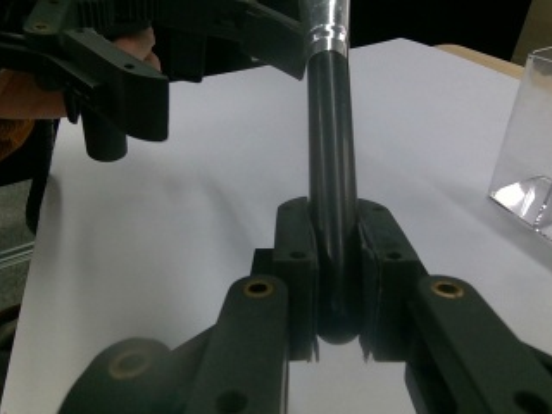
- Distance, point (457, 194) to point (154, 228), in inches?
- 8.6 in.
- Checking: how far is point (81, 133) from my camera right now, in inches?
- 16.0 in.
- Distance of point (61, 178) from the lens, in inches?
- 13.2 in.
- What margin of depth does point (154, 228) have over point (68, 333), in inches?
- 2.5 in.
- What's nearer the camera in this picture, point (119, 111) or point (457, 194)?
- Point (119, 111).
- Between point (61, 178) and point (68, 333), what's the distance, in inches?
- 7.0 in.
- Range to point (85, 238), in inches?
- 10.5 in.
